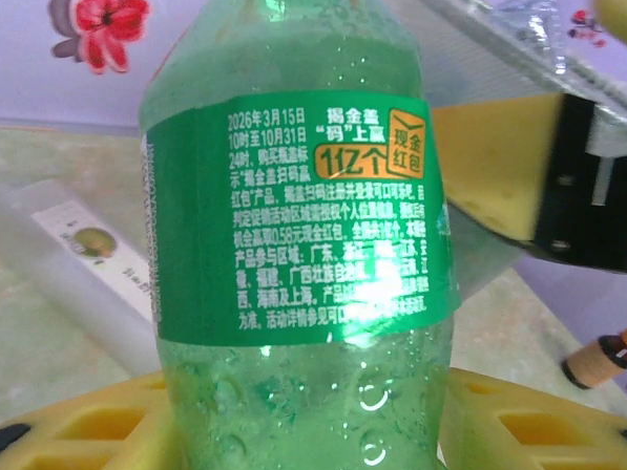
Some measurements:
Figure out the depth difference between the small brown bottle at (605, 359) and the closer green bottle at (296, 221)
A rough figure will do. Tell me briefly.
Around 437 mm, I think.
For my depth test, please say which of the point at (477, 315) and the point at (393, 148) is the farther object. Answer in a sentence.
It would be the point at (477, 315).
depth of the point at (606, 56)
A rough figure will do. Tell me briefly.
Close to 600 mm.
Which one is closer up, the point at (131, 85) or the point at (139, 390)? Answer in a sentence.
The point at (139, 390) is the nearer one.
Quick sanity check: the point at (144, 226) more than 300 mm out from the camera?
yes
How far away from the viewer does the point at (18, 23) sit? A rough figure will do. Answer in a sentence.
It's roughly 374 mm from the lens.
